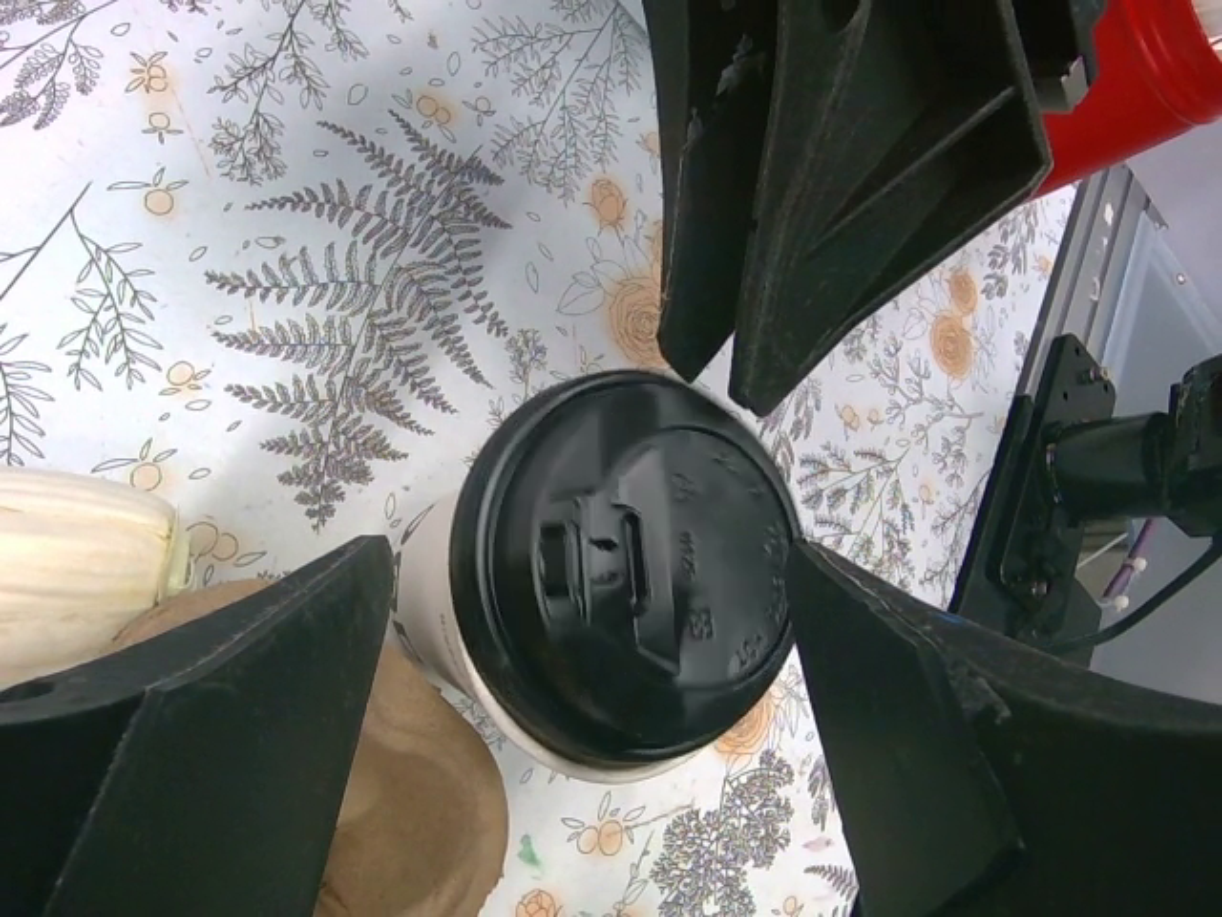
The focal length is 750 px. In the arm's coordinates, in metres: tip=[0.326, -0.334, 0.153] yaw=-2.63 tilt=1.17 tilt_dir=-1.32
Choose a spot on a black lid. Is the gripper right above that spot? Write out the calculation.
Black lid: pixel (625, 524)
Where the gripper would land: (581, 557)
Gap right in the picture ≈ 0.010 m
Gap up in the picture ≈ 0.007 m
Picture right, in the arm's axes = (cos(yaw), sin(yaw)) = (cos(-2.63), sin(-2.63)) = (-0.872, -0.490)
Picture up, in the arm's axes = (-sin(yaw), cos(yaw)) = (0.490, -0.872)
Move = gap right × picture right + gap up × picture up = 0.010 × (-0.872, -0.490) + 0.007 × (0.490, -0.872) = (-0.005, -0.011) m
Target = tip + move = (0.326, -0.334) + (-0.005, -0.011) = (0.321, -0.345) m
Distance to move = √((-0.005)² + (-0.011)²) = 0.012 m
Lined up (within 0.02 m)? 0.012 < 0.02, so yes
